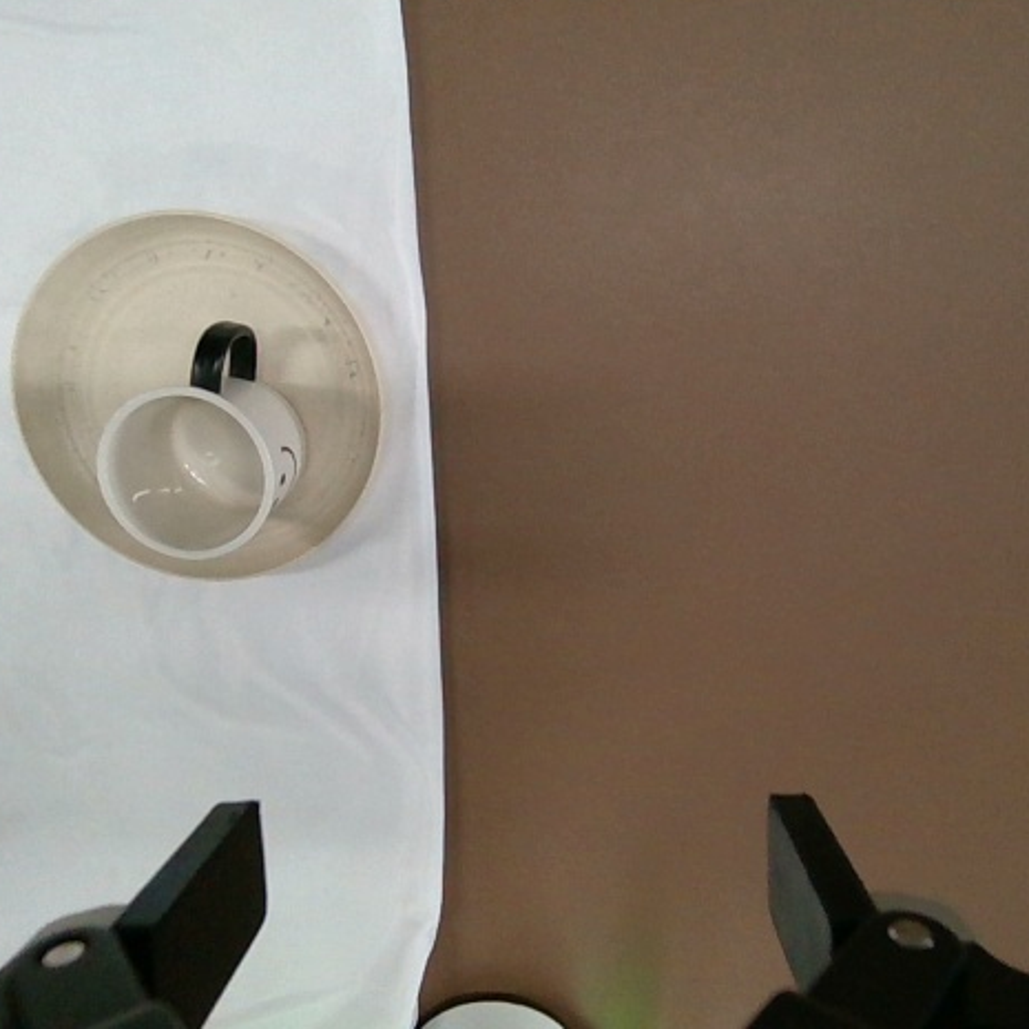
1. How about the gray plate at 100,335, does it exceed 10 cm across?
yes
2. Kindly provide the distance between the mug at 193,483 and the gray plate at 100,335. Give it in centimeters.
10.6
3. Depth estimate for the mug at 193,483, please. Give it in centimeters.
55.3
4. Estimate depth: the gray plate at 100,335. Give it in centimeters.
52.9
